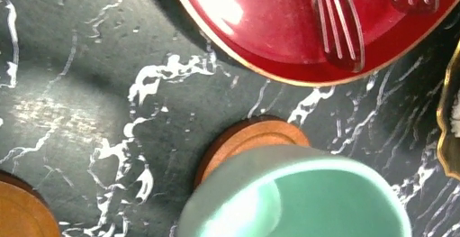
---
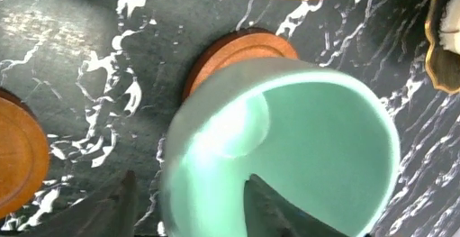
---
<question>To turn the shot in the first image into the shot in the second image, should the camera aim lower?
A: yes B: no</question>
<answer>A</answer>
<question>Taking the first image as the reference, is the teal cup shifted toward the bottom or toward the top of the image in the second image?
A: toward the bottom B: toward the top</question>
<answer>B</answer>
